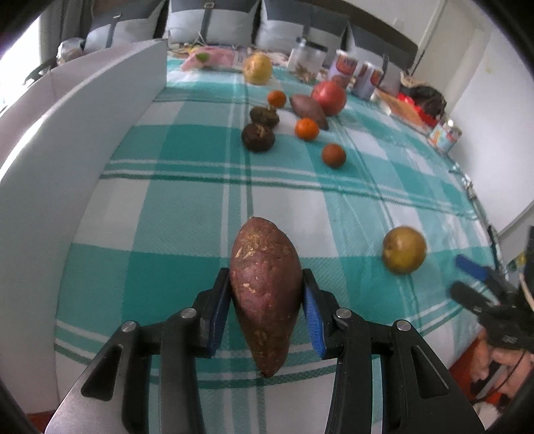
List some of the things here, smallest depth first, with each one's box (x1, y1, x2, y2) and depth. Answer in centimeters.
yellow-brown round fruit: [382, 226, 427, 274], 15.3 cm
small orange fruit: [321, 143, 346, 169], 23.0 cm
small orange fruit: [295, 118, 319, 141], 25.1 cm
small orange fruit: [267, 90, 287, 108], 29.2 cm
red round fruit: [311, 81, 347, 117], 29.5 cm
yellow round fruit: [243, 53, 272, 85], 31.8 cm
pink plastic package: [181, 47, 246, 71], 34.1 cm
clear jar: [287, 37, 328, 83], 38.7 cm
metal can: [327, 49, 358, 89], 40.3 cm
metal can: [352, 62, 384, 101], 41.3 cm

